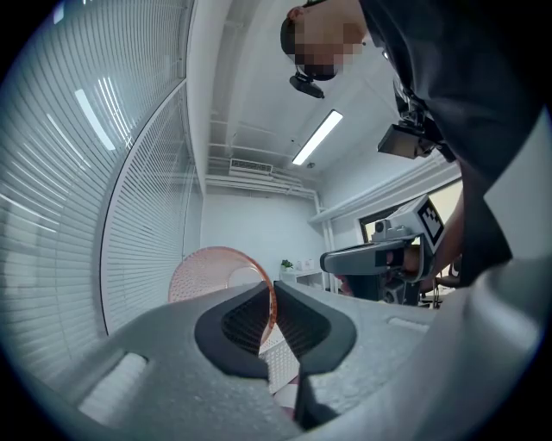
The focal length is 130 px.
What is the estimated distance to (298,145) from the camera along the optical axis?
2.674 m

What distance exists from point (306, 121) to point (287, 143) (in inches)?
24.96

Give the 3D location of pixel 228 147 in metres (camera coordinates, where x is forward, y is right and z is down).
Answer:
(2.511, -0.948, -1.558)

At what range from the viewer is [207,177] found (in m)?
2.497

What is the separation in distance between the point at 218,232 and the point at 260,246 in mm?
981

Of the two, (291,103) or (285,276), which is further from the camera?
(285,276)

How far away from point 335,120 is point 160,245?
244.9 centimetres

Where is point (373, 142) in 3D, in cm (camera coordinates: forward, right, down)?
(222.6, 228.0, -174.4)

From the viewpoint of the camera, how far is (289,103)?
176.8 cm

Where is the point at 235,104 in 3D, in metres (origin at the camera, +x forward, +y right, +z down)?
(1.671, -0.594, -1.890)

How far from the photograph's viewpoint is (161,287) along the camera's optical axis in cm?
69.5

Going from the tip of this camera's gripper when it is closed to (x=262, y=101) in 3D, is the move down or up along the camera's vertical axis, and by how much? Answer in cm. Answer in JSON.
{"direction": "up", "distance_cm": 202.7}

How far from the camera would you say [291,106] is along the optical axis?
5.946 ft

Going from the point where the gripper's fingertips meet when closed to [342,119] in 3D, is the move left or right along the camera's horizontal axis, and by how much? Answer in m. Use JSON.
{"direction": "right", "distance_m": 1.365}

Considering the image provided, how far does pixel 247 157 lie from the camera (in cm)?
293.6

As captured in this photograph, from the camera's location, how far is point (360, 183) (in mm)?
2591

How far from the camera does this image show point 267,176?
2932 millimetres

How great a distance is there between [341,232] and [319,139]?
2.379 metres

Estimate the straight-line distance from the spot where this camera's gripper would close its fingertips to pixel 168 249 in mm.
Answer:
1178

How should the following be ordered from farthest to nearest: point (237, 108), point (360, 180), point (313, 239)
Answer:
point (313, 239)
point (360, 180)
point (237, 108)

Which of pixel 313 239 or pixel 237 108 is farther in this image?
pixel 313 239

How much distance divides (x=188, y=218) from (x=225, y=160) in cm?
182.0

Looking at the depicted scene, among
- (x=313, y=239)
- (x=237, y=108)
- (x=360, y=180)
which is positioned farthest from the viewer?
(x=313, y=239)

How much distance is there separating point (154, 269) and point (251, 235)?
233.4 centimetres

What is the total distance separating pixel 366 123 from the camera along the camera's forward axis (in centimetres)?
197.7

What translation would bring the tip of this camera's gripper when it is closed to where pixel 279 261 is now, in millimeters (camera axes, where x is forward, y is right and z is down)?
(2897, 151, 938)
